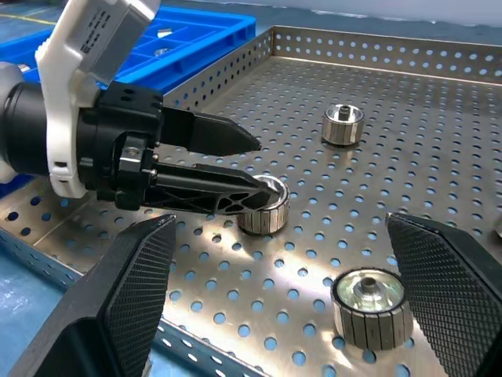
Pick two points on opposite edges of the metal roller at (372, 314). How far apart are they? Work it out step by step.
Real size ~ 3.8 cm
Endpoints: (367, 268), (377, 350)
Size in the image = sqrt((377 - 367)**2 + (350 - 268)**2) = 83 px
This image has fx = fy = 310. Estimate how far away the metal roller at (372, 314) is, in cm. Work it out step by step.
Depth = focal length * real size / size in the image = 310 * 3.8 / 83 = 14.2 cm
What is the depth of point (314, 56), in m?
0.434
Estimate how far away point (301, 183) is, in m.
0.254
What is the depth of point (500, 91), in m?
0.347
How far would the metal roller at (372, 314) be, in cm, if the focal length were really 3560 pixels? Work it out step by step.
Depth = focal length * real size / size in the image = 3560 * 3.8 / 83 = 163.0 cm
